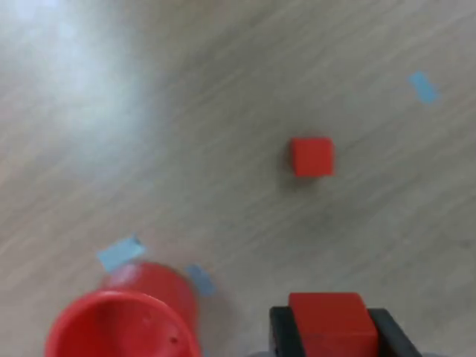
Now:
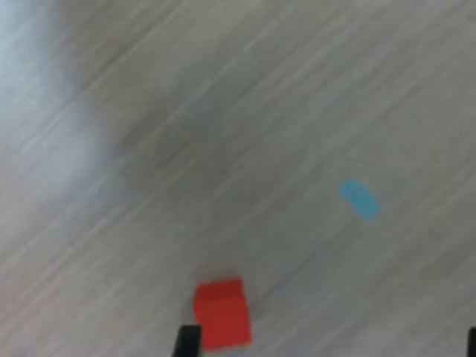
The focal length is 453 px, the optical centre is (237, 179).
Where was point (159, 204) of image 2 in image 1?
[275, 72]
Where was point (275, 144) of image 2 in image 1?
[371, 37]
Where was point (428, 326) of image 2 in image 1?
[460, 195]
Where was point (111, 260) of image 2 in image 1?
[232, 110]
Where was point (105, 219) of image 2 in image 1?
[233, 78]
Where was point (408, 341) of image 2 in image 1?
[444, 205]
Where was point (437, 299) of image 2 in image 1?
[471, 175]
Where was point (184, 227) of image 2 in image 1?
[291, 92]
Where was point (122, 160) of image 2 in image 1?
[254, 32]
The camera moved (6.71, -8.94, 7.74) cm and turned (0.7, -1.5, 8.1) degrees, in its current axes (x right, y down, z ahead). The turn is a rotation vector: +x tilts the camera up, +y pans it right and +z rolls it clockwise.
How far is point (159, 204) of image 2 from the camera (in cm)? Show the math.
Match in image 1: (275, 72)
Lens distortion: small
Corrected for the turn = (275, 72) rotated by (-0.7, 1.5, -8.1) degrees = (272, 72)
Shift in y = 72 - 204 = -132 px
Pixels from centre = 72 - 179 = -107 px
Depth = (focal length * move down - pixels from centre * move ahead) / shift = (453 * (-8.94) - (-107) * 7.74) / (-132) = (-4049.82 - (-828.18)) / (-132) = -3221.64 / (-132) = 24.4 cm
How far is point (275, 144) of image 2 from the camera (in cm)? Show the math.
Match in image 1: (371, 37)
Lens distortion: small
Corrected for the turn = (371, 37) rotated by (-0.7, 1.5, -8.1) degrees = (362, 24)
Shift in y = 24 - 144 = -120 px
Pixels from centre = 24 - 179 = -155 px
Depth = (focal length * move down - pixels from centre * move ahead) / shift = (453 * (-8.94) - (-155) * 7.74) / (-120) = (-4049.82 - (-1199.7)) / (-120) = -2850.12 / (-120) = 23.8 cm
